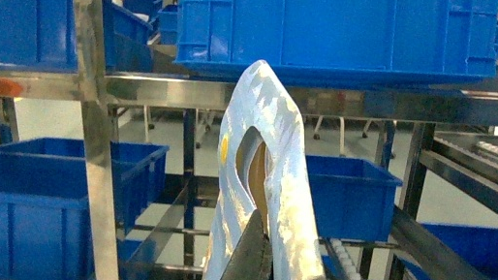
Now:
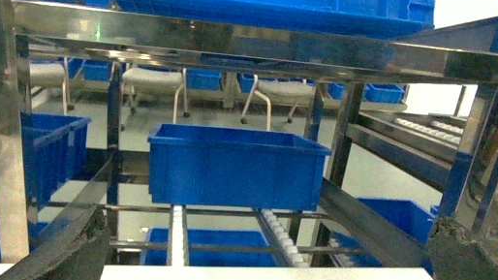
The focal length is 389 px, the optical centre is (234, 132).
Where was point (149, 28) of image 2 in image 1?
[217, 94]
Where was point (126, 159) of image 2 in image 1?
[200, 184]
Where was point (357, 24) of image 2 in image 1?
[414, 79]
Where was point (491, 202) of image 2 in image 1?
out of view
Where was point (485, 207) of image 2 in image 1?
out of view
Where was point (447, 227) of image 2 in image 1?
on the gripper
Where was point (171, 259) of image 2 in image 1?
out of view
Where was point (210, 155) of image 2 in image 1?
hidden
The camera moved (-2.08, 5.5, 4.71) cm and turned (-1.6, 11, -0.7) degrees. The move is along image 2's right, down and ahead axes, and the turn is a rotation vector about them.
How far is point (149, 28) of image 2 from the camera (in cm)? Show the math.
In image 1: (217, 94)
Lens distortion: small
With the camera's turn undone = (217, 94) rotated by (1.6, -11, 0.7) degrees = (141, 81)
Parallax in y = 81 - 28 = 53 px
Pixels from centre = 81 - 132 = -51 px
Depth = (focal length · move down - pixels from centre · move ahead) / parallax = (389 · 5.5 - (-51) · 4.71) / 53 = (2139.5 - (-240.21)) / 53 = 2379.71 / 53 = 44.9 cm
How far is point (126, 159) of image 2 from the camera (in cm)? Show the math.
In image 1: (200, 184)
Lens distortion: small
With the camera's turn undone = (200, 184) rotated by (1.6, -11, 0.7) degrees = (122, 174)
Parallax in y = 174 - 159 = 15 px
Pixels from centre = 174 - 132 = 42 px
Depth = (focal length · move down - pixels from centre · move ahead) / parallax = (389 · 5.5 - 42 · 4.71) / 15 = (2139.5 - 197.82) / 15 = 1941.68 / 15 = 129.4 cm
